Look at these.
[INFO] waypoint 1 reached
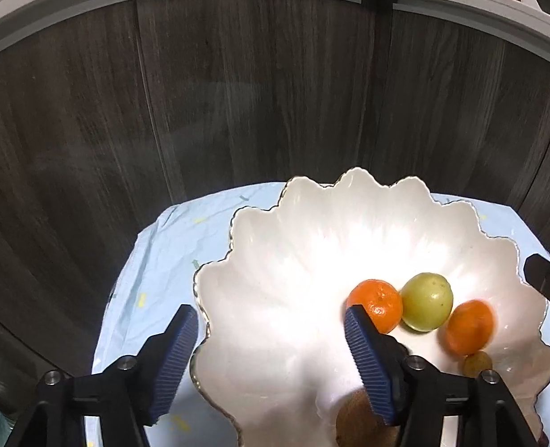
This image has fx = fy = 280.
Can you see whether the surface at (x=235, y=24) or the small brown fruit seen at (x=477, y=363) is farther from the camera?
the surface at (x=235, y=24)

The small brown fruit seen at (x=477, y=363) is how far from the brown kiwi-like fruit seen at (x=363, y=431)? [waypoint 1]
roughly 11.5 cm

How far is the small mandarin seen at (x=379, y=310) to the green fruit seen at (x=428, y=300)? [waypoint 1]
roughly 4.1 cm

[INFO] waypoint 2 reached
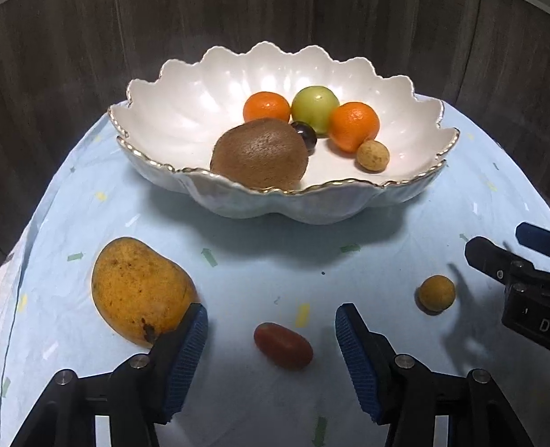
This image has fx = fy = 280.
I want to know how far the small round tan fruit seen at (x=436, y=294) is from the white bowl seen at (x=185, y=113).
roughly 26.8 cm

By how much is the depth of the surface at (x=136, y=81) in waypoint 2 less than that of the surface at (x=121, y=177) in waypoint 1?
11.4 cm

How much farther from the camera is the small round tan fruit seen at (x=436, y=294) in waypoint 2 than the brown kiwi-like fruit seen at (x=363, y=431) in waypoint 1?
2.1 cm

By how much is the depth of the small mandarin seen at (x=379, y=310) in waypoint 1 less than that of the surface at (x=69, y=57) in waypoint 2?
10.3 cm

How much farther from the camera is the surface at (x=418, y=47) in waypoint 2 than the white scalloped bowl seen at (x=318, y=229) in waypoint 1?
14.5 cm

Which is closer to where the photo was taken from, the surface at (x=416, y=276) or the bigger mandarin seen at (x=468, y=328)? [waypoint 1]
the bigger mandarin seen at (x=468, y=328)

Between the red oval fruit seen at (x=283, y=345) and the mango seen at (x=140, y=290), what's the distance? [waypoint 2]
roughly 7.0 cm

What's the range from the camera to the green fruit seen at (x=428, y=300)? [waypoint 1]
roughly 17.8 cm

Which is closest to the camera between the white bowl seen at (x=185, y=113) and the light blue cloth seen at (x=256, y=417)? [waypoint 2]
the light blue cloth

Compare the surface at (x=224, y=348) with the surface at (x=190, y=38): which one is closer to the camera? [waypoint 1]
the surface at (x=224, y=348)

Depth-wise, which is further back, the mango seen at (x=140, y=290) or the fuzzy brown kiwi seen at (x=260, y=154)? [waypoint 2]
the fuzzy brown kiwi

